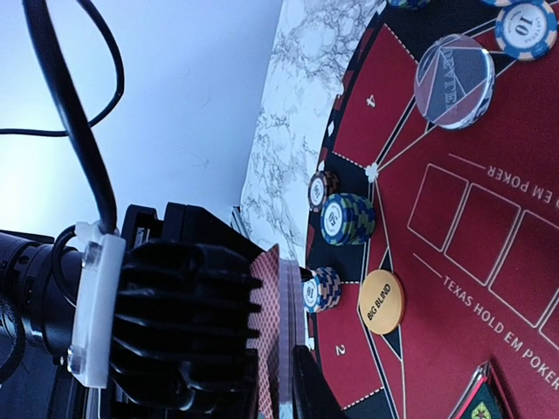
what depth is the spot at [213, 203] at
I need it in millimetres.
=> 720 mm
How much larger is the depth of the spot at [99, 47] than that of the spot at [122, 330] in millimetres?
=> 433 mm
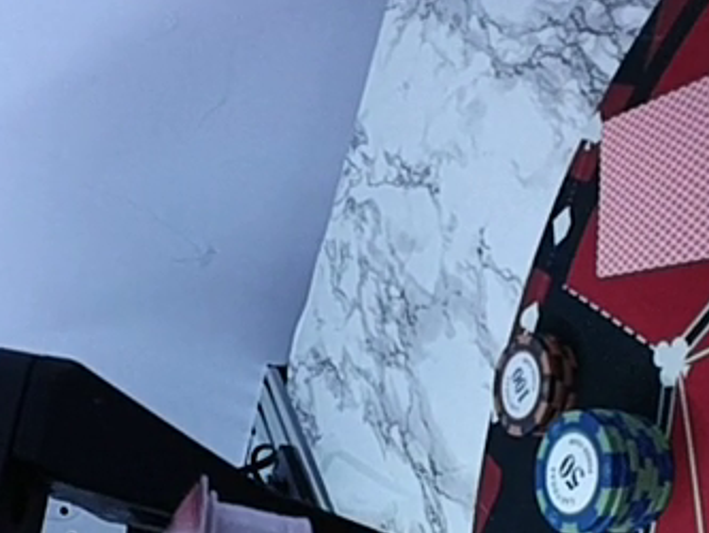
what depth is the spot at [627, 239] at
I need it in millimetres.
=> 257 mm
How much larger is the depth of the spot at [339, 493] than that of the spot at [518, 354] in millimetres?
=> 193 mm
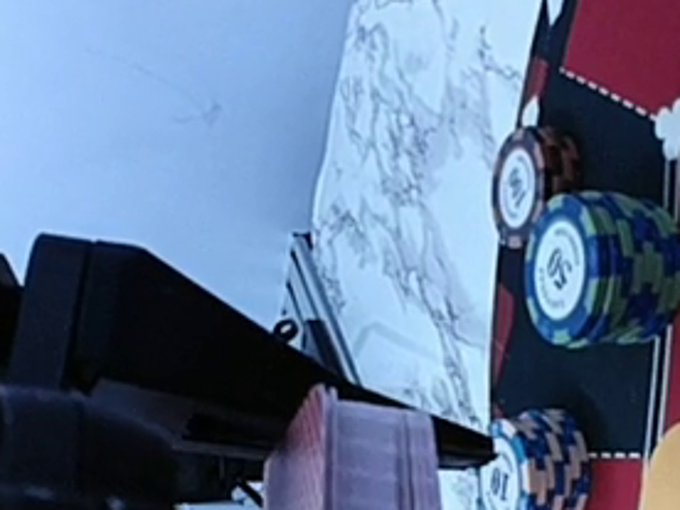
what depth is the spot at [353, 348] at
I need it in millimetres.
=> 523 mm
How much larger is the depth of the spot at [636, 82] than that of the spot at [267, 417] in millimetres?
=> 100 mm
